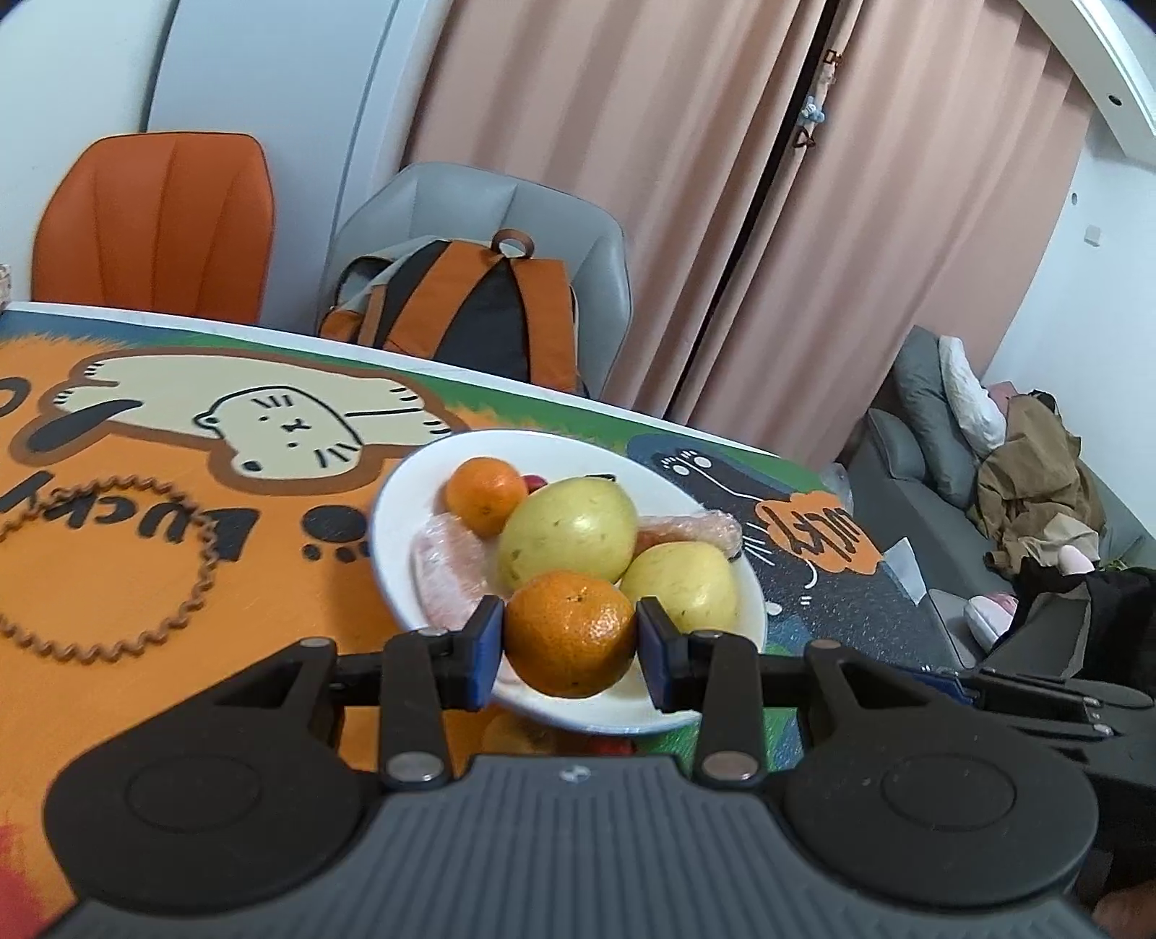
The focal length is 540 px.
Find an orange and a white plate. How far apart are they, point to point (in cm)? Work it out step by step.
Orange: at (568, 633), depth ≈ 13.3 cm
White plate: at (407, 500), depth ≈ 25.7 cm
Gap in the image plane ≈ 8.5 cm
Depth gap = 25.7 - 13.3 = 12.4 cm
Straight-line distance = √(gap in the image plane² + depth gap²) = √(8.5² + 12.4²) = 15.0 cm
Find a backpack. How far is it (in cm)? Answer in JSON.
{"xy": [467, 305], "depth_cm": 67.9}
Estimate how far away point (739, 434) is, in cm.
183.6
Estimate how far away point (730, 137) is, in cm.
123.3
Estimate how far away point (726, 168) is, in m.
1.28
